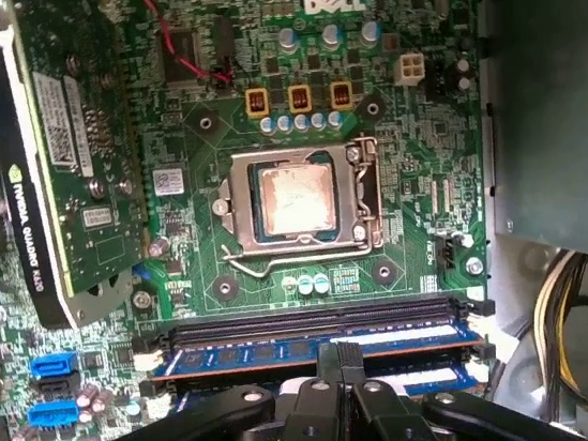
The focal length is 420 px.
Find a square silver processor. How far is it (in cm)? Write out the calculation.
Location: (297, 191)
Edge pixels: (261, 201), (333, 196)
Size in pixels = √((333 - 261)² + (201 - 196)²) = 72 px
Real size ≈ 3.2 cm
Distance from the camera = focal length × real size / size in pixels = 420 × 3.2 / 72 = 18.7 cm
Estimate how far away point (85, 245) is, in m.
0.134
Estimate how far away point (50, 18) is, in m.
0.129
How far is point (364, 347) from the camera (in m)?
0.175
